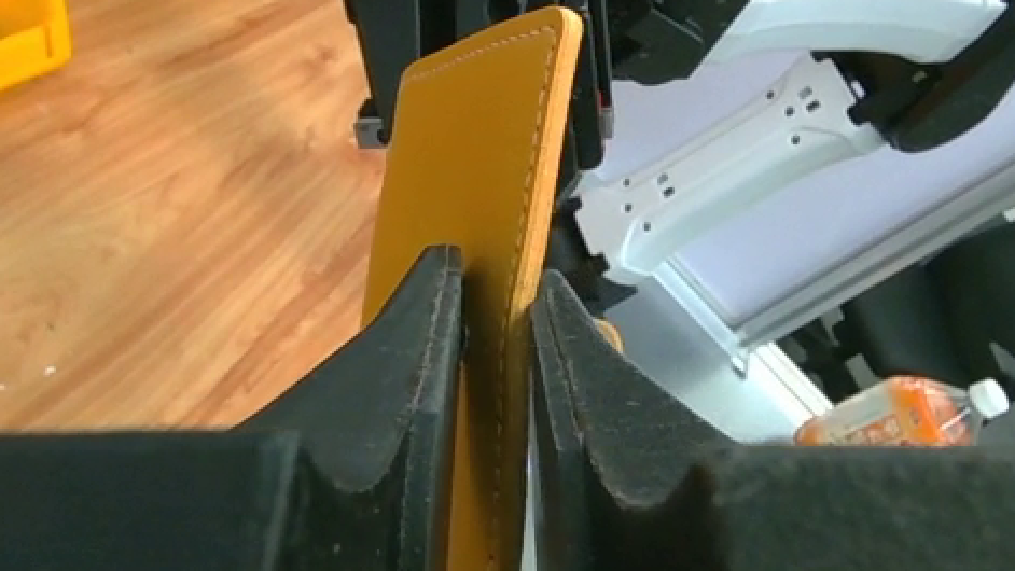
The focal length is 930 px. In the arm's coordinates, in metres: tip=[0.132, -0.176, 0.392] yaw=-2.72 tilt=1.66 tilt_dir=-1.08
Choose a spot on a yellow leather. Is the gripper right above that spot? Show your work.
Yellow leather: at (483, 93)
Spot straight below the gripper: below the picture
Error right in the picture ~ -0.015 m
Error up in the picture ~ 0.023 m
Picture right, in the arm's axes = (cos(yaw), sin(yaw)) = (cos(-2.72), sin(-2.72)) = (-0.912, -0.409)
Picture up, in the arm's axes = (-sin(yaw), cos(yaw)) = (0.409, -0.912)
Move = error right * picture right + error up * picture up = -0.015 * (-0.912, -0.409) + 0.023 * (0.409, -0.912) = (0.023, -0.015) m
New position = tip + move = (0.132, -0.176) + (0.023, -0.015) = (0.155, -0.191) m
Distance to move = sqrt(0.023**2 + (-0.015)**2) = 0.027 m
Lined up (within 0.02 m)? 0.027 >= 0.02, so no
